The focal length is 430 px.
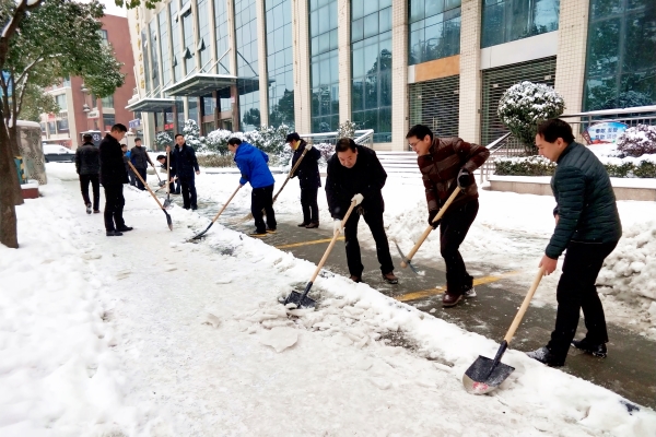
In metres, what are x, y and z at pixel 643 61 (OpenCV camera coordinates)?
(8.33, -4.14, 11.47)

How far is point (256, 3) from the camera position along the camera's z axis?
29.7 metres

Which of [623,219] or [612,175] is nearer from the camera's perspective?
[623,219]

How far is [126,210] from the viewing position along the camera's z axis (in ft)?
34.5

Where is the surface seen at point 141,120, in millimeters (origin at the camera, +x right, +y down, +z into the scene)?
(-26349, -13832, 61406)

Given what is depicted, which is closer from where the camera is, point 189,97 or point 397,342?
point 397,342

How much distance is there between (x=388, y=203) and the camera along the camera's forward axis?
949cm

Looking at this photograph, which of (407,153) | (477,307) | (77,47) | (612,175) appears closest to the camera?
(477,307)

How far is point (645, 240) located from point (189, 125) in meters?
27.5

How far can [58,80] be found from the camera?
19.3 meters

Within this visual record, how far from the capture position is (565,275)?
279 cm

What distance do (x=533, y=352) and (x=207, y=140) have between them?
23410mm

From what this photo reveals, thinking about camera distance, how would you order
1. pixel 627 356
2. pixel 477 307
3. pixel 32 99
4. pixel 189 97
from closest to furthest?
pixel 627 356, pixel 477 307, pixel 32 99, pixel 189 97

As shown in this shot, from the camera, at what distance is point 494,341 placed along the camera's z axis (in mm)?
3211

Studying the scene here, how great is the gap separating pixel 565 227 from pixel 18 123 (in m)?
16.5

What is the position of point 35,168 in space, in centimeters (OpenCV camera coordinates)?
(-1003, -171, 1490)

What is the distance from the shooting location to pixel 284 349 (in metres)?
3.27

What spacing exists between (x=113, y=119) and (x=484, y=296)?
259ft

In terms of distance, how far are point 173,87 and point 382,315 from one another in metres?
35.3

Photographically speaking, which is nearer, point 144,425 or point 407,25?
point 144,425

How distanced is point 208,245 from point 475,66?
1285 centimetres

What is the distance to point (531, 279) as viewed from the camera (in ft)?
15.3

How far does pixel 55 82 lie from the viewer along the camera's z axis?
18.8 meters
